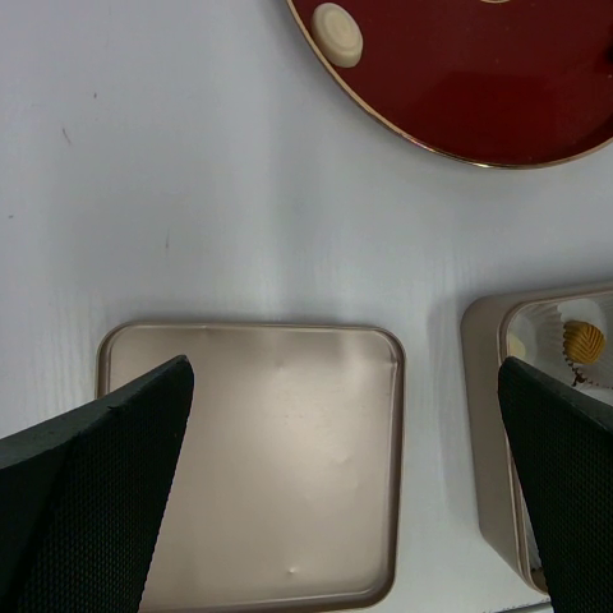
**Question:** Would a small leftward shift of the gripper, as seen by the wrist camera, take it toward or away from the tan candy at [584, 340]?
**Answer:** away from

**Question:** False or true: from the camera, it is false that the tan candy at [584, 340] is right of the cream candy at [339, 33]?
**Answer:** false

